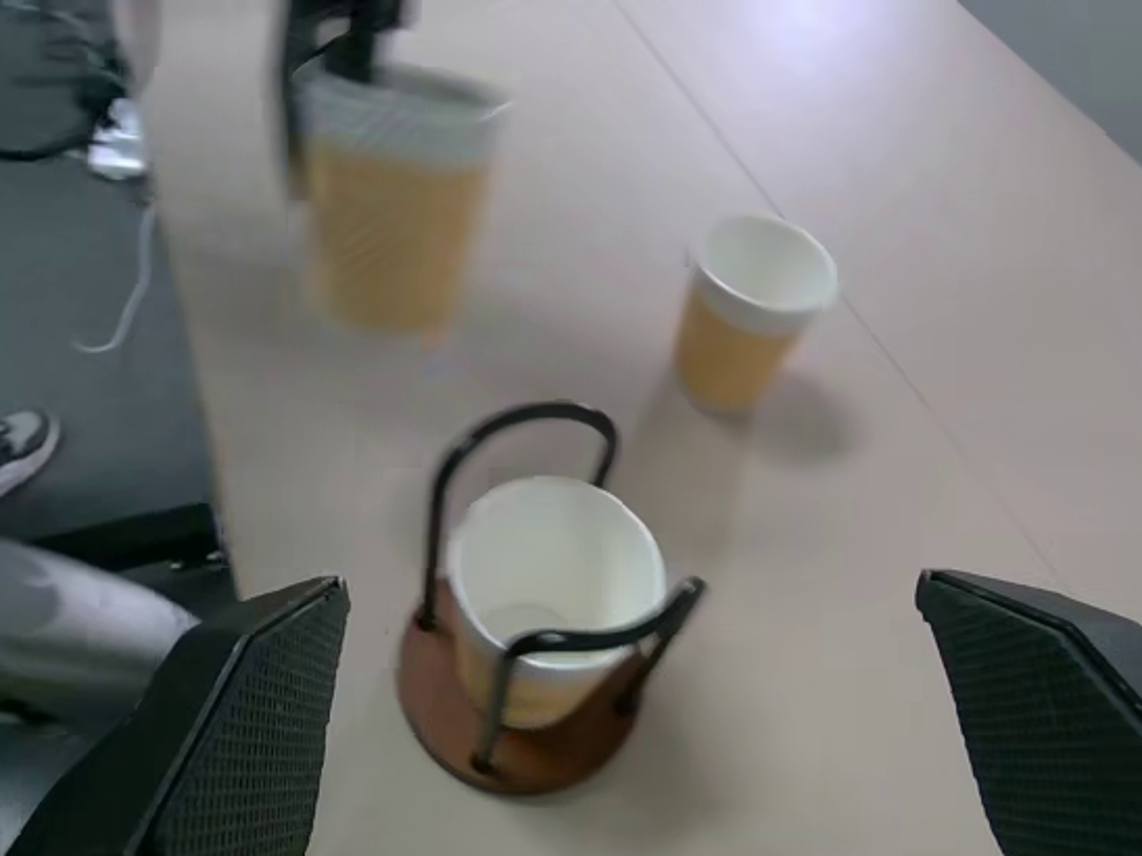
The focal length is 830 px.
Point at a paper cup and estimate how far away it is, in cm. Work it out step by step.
Pixel: (767, 276)
Edge pixels: (683, 382), (800, 230)
Apparent span = √((800 - 683)² + (382 - 230)²) = 192 px
Actual span ≈ 9.9 cm
Depth = focal length · actual span / apparent span = 830 · 9.9 / 192 = 42.8 cm
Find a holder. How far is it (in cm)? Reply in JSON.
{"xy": [493, 756], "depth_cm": 33.3}
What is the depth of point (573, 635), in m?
0.243
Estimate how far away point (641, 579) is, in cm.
28.4
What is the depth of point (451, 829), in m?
0.320
